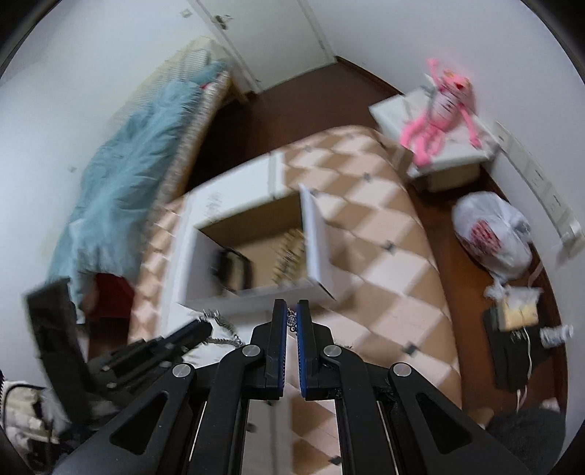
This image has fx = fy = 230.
What is the direct line distance between the surface at column 163, row 147 and the surface at column 115, row 279 in cm? No need to be exact.

About 50 cm apart.

If you measured from the camera, would the surface at column 115, row 279 or the surface at column 377, row 229 be closer?

Should be the surface at column 377, row 229.

Estimate depth: the surface at column 163, row 147. I need it in cm. No need to be exact.

That's 68 cm.

So is the surface at column 333, row 69 further from the camera than 70 cm, would you say?

Yes.

